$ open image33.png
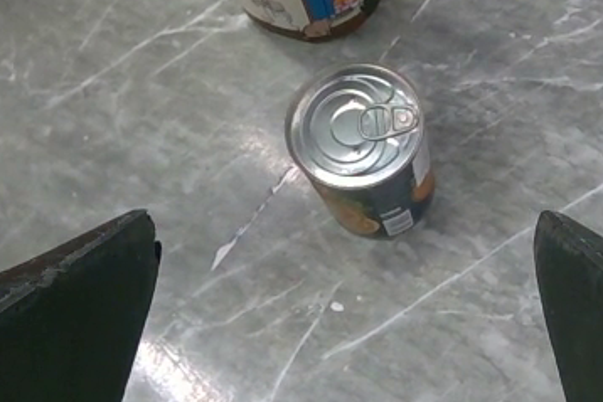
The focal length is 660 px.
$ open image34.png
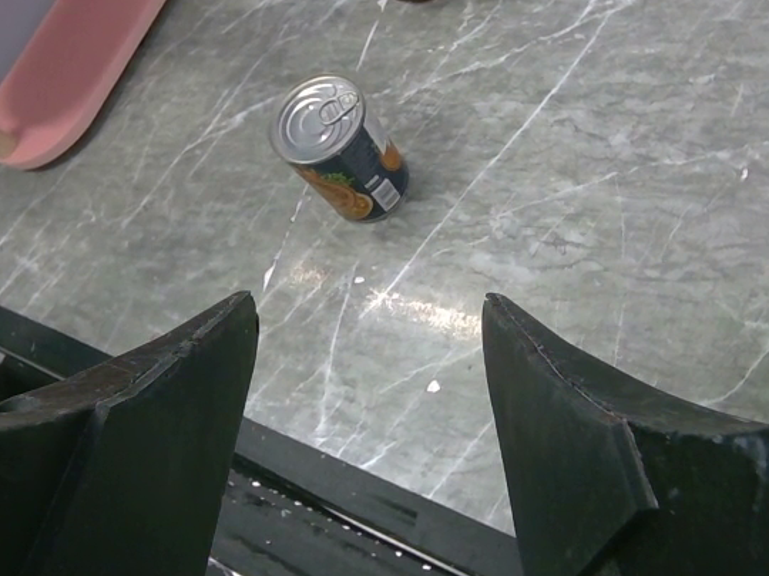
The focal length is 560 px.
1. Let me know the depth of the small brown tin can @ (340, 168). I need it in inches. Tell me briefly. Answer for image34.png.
15.5 in from the camera.
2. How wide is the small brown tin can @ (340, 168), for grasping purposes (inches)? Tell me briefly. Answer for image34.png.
2.6 in, roughly.
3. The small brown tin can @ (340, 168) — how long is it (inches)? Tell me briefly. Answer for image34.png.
Around 4.8 in long.
